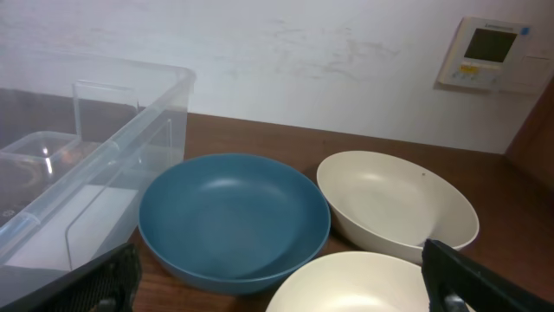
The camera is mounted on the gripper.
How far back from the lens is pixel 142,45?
~21.6 in
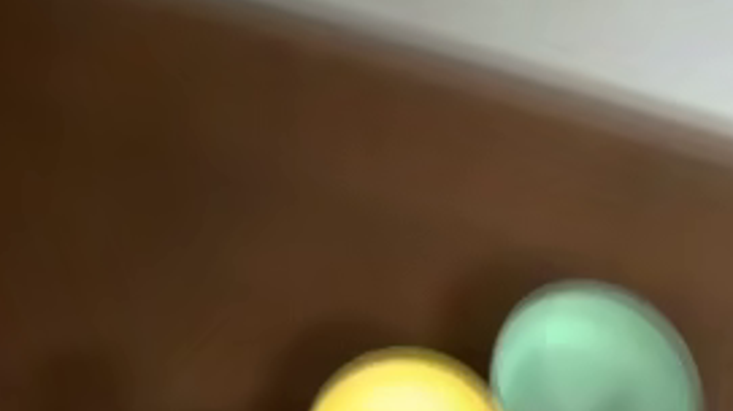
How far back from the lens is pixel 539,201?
~25.5 in
